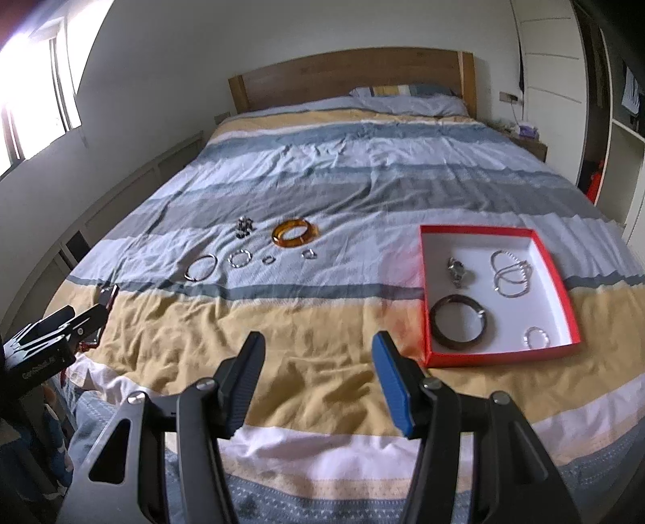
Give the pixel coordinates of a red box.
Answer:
(562,290)

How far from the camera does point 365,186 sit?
53.7 cm

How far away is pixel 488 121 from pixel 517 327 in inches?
76.54

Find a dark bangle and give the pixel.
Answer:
(458, 321)

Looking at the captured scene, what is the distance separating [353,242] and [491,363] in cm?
27.3

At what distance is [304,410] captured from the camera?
0.710ft

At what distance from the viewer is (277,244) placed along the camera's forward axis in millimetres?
426

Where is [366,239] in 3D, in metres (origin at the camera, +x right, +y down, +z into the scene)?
(0.077, -0.052, 0.396)

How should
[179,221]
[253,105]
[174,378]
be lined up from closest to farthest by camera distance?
[174,378] < [179,221] < [253,105]

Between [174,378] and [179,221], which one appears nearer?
[174,378]

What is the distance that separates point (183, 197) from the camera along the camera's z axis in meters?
0.725

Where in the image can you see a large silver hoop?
(200, 267)

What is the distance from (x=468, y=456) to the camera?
0.148 metres

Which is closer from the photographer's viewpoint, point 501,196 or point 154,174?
point 501,196

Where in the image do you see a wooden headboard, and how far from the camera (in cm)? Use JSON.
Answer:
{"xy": [347, 76], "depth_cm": 133.1}

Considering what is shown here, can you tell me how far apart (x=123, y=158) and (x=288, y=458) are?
182.1 centimetres

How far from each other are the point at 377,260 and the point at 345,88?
5.400 ft

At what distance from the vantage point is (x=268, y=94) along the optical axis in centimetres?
150.8

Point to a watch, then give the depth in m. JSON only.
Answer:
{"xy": [458, 271], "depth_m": 0.296}

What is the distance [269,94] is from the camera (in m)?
1.507

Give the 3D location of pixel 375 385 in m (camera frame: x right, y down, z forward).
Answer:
(0.056, 0.115, 0.227)

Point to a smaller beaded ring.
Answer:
(240, 258)

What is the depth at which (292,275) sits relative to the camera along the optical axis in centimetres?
36.0
